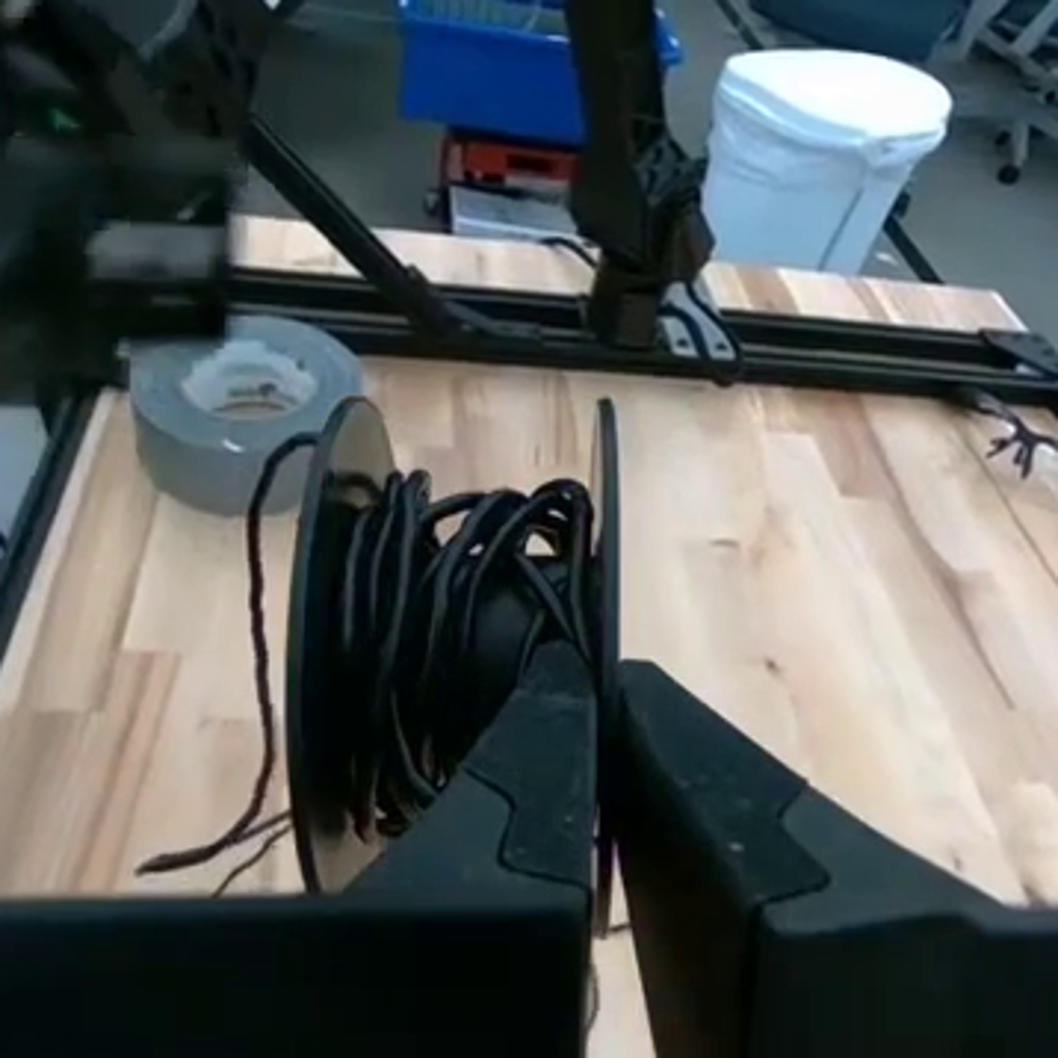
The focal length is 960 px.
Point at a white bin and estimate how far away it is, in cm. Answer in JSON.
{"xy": [831, 143], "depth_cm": 165.8}
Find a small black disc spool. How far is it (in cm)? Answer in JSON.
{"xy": [453, 628], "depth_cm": 12.6}
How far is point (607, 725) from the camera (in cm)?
9.0
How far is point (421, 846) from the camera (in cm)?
6.3
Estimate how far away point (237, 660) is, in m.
0.48
